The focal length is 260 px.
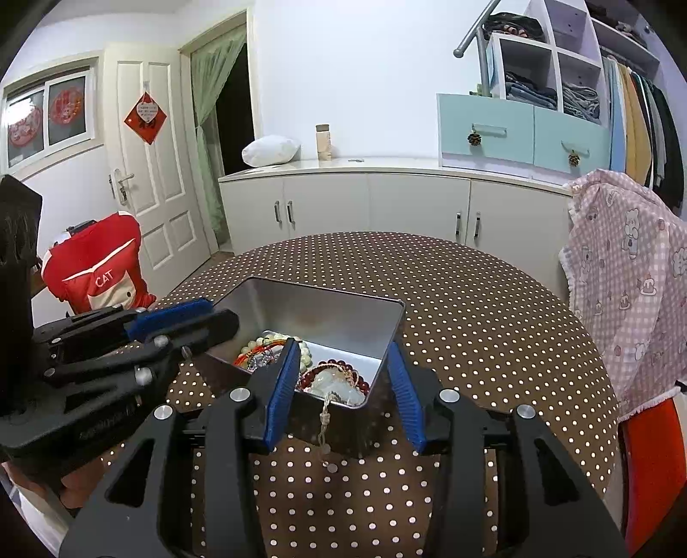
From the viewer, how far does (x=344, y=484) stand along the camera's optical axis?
12.9cm

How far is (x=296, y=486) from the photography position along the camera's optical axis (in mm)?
128

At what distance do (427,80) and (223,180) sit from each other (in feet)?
3.68

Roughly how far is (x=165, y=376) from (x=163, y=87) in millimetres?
2299

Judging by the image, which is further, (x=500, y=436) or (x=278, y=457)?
(x=278, y=457)

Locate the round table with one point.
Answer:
(472,309)

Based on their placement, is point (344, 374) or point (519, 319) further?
point (519, 319)

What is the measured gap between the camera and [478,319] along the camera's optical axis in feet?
0.82

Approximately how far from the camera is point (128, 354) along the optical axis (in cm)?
7.7

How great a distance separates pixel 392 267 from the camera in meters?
0.36

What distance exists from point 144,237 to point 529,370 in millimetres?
2020

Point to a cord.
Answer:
(324, 421)

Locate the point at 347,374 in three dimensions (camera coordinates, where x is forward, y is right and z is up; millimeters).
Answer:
(202, 3, -75)

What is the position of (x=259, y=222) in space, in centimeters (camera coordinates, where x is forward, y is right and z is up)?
(119.0, -39.5, 27.5)

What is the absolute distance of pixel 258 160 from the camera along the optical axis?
1.29 m

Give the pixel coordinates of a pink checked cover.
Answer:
(631,292)

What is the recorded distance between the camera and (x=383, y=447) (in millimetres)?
151

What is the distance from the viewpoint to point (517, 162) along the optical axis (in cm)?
74.5

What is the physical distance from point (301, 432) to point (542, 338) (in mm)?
242

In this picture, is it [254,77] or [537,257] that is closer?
[537,257]

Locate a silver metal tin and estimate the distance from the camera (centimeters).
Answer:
(317,313), 21.7 centimeters
